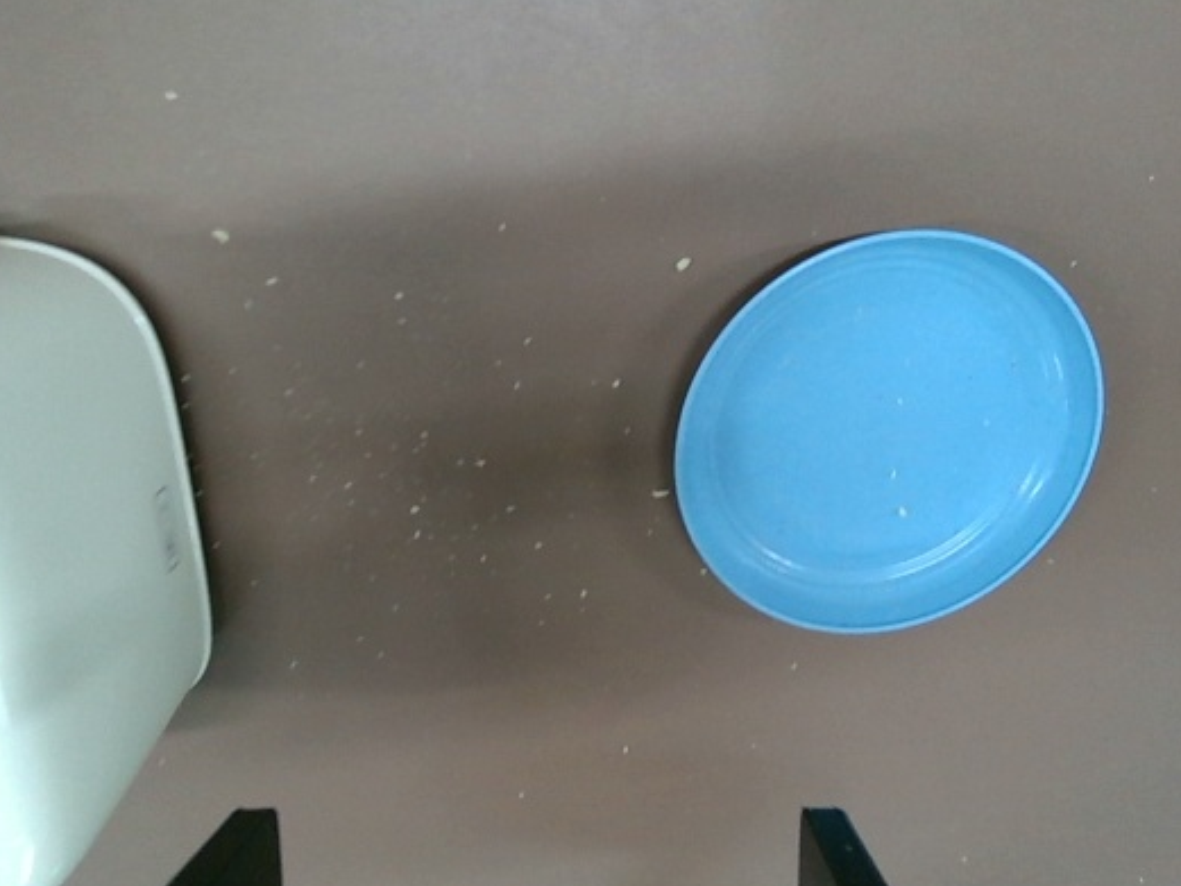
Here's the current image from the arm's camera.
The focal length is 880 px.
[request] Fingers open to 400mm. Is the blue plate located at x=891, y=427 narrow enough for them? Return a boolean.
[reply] True
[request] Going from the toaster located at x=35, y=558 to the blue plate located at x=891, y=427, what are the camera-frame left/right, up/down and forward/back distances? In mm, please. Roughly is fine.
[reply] 328mm to the right, 54mm up, 128mm forward
